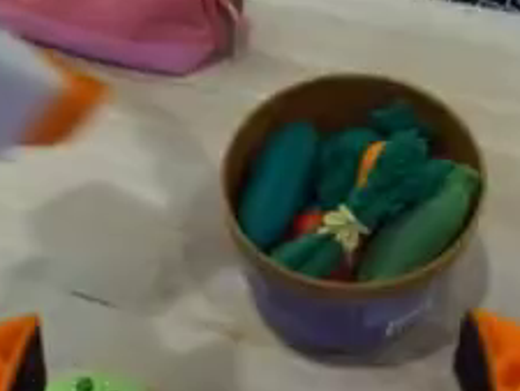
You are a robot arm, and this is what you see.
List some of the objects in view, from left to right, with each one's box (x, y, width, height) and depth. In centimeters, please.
1. round cardboard bowl: [222, 74, 266, 280], 44.1 cm
2. green toy vegetable: [238, 123, 81, 127], 46.5 cm
3. green toy vegetable: [273, 132, 178, 146], 45.1 cm
4. green toy vegetable: [317, 127, 67, 84], 48.0 cm
5. green toy vegetable: [358, 164, 123, 118], 43.4 cm

